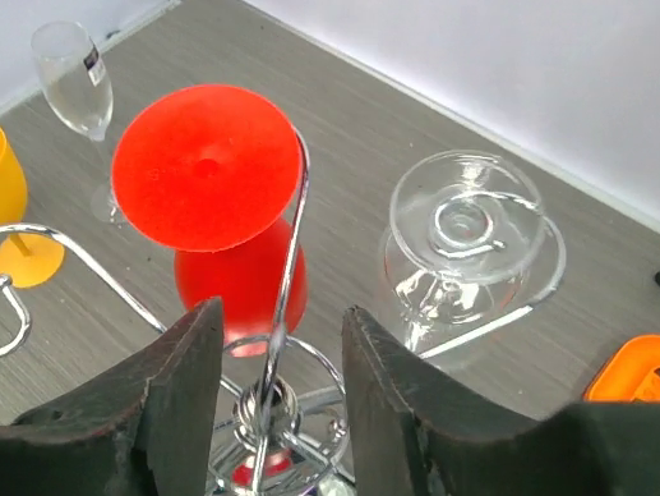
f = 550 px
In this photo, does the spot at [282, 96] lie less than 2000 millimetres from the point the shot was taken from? Yes
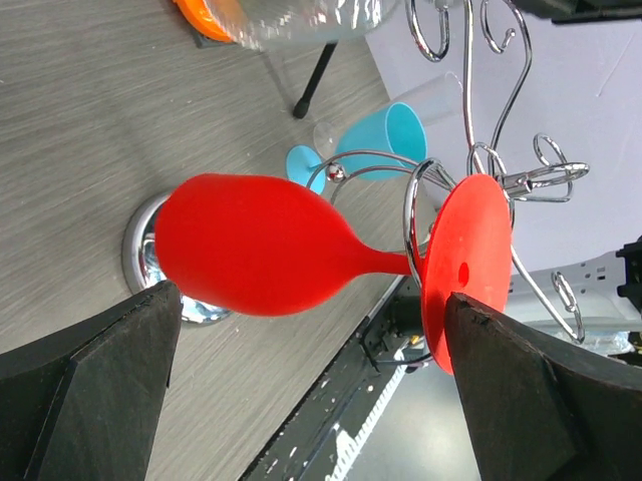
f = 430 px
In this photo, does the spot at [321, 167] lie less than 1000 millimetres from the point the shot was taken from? Yes
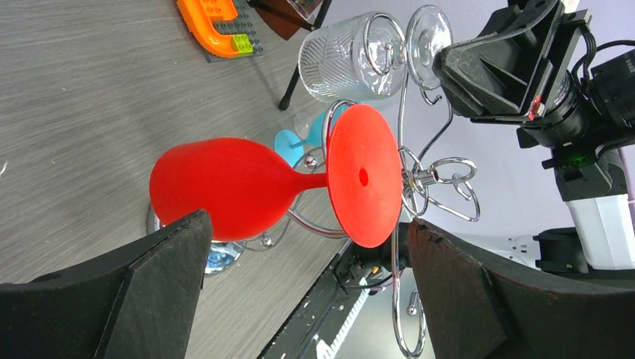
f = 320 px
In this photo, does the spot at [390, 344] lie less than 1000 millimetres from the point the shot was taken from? Yes
